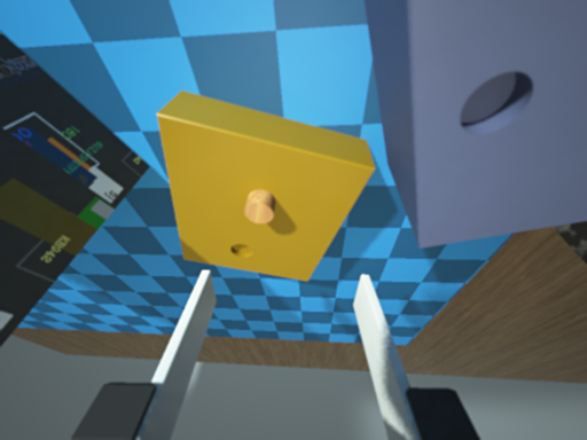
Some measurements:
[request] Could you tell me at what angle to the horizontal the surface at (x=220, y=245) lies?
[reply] 0°
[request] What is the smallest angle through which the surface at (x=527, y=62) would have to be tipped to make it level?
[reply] 0°
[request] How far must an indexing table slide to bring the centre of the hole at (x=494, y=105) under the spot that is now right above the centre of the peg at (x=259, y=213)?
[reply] 0.08 m
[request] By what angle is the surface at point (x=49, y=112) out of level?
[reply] 90°
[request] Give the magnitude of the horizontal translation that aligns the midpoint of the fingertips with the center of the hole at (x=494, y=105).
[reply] 0.09 m
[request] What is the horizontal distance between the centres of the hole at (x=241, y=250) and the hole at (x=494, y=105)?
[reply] 0.13 m
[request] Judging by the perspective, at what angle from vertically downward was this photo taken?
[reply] 47°
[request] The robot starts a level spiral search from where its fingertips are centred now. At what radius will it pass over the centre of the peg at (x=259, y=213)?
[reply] 0.03 m
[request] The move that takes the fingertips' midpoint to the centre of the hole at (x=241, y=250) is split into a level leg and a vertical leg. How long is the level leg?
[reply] 0.04 m
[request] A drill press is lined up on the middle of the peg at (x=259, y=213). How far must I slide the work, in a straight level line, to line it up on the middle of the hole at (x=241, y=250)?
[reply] 0.05 m
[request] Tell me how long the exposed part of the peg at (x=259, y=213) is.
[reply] 0.01 m
